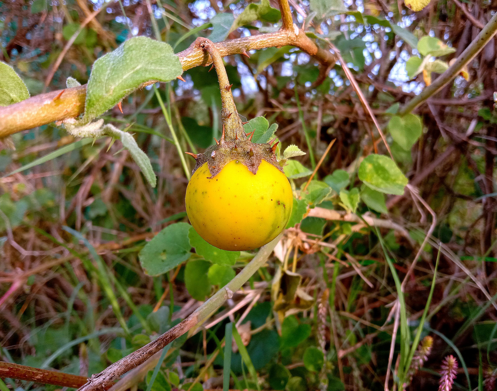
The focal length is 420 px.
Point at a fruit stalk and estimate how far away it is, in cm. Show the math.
Position in the image: (226, 94)
Edges: (206, 38), (236, 138)
Apparent size = √((236 - 206)² + (138 - 38)²) = 104 px
Physical size ≈ 3.0 cm
Depth = focal length × physical size / apparent size = 420 × 3.0 / 104 = 12.1 cm
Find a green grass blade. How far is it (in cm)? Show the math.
Position in the image: (422, 318)
Edges: (402, 381), (439, 250)
Apparent size = √((439 - 402)² + (381 - 250)²) = 136 px
Physical size ≈ 5.2 cm
Depth = focal length × physical size / apparent size = 420 × 5.2 / 136 = 16.1 cm
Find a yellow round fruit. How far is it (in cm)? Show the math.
Position in the image: (239, 205)
Edges: (186, 207), (293, 202)
Apparent size = √((293 - 186)² + (207 - 202)²) = 107 px
Physical size ≈ 2.8 cm
Depth = focal length × physical size / apparent size = 420 × 2.8 / 107 = 11.0 cm
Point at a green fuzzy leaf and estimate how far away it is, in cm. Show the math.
Position in the image: (128, 72)
Edges: (85, 102), (171, 48)
Apparent size = √((171 - 85)² + (102 - 48)²) = 102 px
Physical size ≈ 2.4 cm
Depth = focal length × physical size / apparent size = 420 × 2.4 / 102 = 9.9 cm
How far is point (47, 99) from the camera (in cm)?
9.9
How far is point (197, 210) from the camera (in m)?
0.113
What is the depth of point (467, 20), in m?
0.222
